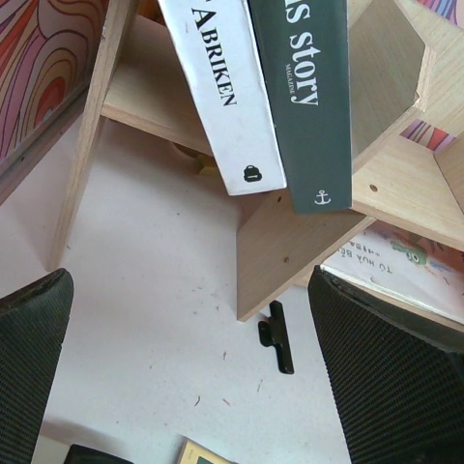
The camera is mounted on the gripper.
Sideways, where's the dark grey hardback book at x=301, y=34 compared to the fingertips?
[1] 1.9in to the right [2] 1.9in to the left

[1] 1.9in to the right

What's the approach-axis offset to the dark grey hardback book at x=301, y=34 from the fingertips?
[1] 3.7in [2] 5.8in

[1] 3.7in

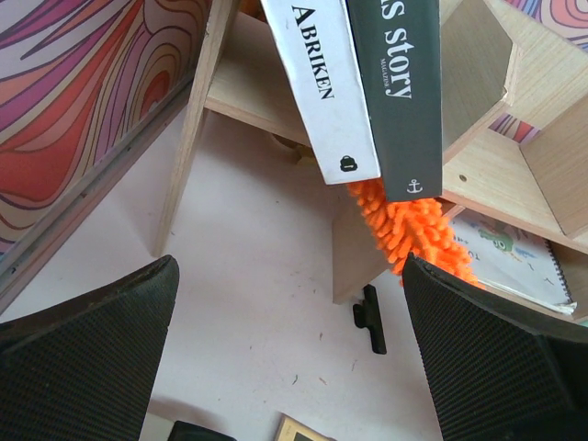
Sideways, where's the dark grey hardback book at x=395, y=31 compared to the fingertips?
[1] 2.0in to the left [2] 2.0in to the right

[2] 2.0in to the right

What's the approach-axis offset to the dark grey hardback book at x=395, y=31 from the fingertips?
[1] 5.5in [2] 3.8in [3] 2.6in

[2] 3.8in

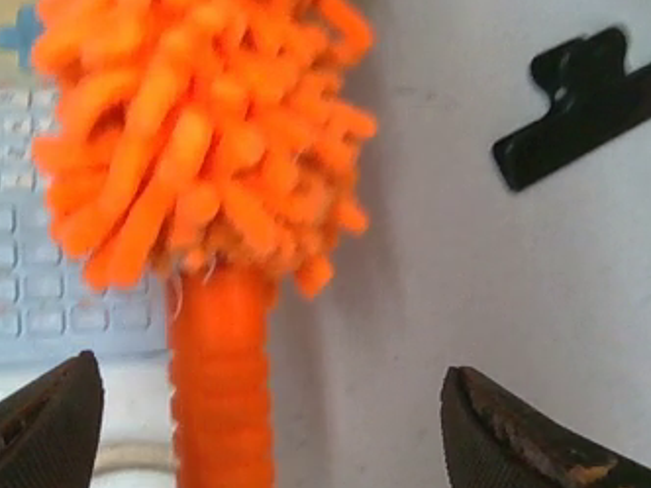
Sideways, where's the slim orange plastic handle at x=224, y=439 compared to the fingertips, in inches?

0.4in to the left

